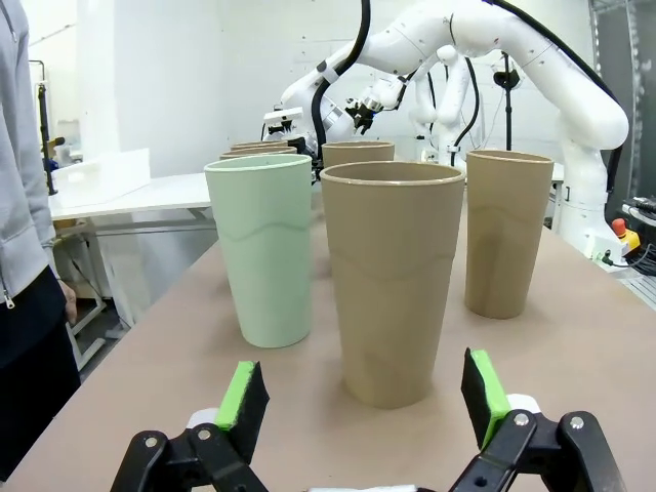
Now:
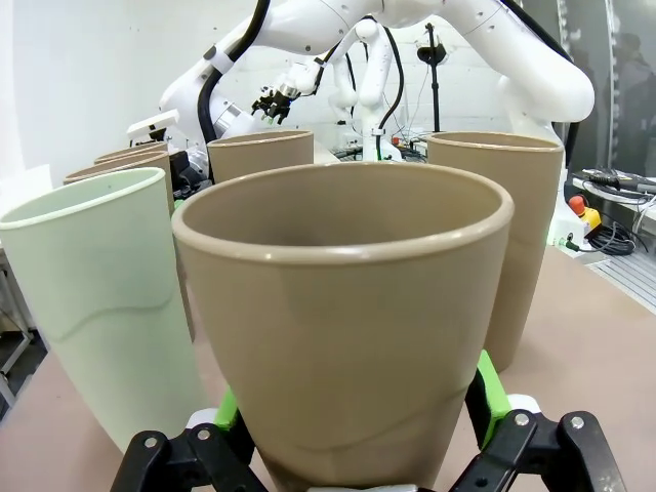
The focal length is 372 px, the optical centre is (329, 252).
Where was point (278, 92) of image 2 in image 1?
[363, 105]
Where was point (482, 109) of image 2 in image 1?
[555, 134]
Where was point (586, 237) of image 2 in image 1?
[625, 256]
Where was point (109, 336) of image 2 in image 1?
[270, 240]
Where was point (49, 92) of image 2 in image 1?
[146, 85]
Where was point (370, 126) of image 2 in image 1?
[446, 143]
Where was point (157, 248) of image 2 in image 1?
[303, 196]
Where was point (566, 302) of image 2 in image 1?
[573, 287]
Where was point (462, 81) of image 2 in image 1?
[538, 105]
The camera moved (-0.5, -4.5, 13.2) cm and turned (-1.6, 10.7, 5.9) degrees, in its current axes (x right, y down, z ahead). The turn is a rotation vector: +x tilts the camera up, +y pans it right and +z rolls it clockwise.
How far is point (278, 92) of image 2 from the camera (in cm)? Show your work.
Same point in image 1: (363, 105)
Lens distortion: too large to triangulate
Estimated depth ≈ 171.3 cm
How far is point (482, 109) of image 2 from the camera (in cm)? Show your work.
Same point in image 1: (555, 134)
Lens distortion: too large to triangulate
Estimated depth ≈ 332.6 cm
